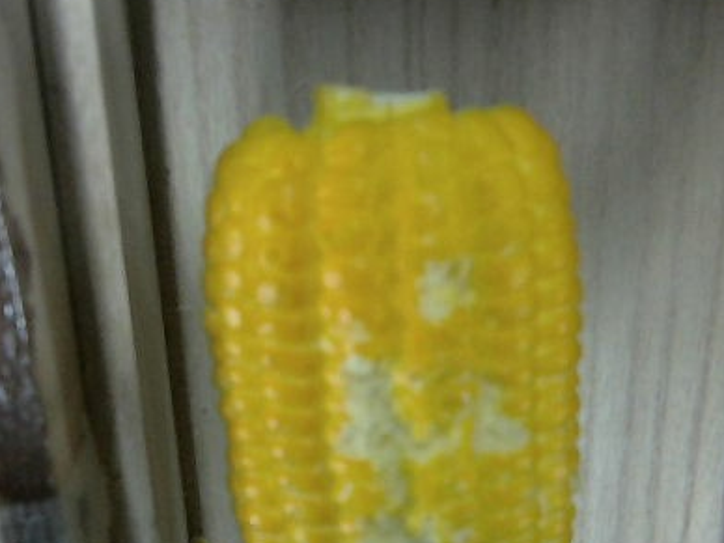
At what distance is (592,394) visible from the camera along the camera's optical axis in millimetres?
208

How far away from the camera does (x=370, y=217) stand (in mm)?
102

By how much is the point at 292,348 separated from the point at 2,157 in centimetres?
4.3

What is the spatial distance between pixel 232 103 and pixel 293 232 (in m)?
0.078

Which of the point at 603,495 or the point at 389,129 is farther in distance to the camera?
the point at 603,495

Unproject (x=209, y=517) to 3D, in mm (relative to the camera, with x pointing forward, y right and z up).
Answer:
(198, -35, -57)

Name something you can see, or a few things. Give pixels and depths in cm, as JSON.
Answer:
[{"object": "corn", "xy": [392, 424], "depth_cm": 10.6}]

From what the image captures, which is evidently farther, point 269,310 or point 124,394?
point 124,394

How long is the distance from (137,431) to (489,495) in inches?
2.75

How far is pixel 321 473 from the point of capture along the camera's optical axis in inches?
4.28

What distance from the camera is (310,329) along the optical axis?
4.11 inches

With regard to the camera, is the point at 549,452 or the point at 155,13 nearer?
the point at 549,452

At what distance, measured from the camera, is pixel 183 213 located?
0.177 meters

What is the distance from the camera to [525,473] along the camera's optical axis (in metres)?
0.112

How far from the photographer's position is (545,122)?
0.612 ft

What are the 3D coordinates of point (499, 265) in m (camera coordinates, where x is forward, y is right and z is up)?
(0.105, 0.016, 0.001)

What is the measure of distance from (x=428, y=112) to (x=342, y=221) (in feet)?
0.064

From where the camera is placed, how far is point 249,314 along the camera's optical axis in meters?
0.106
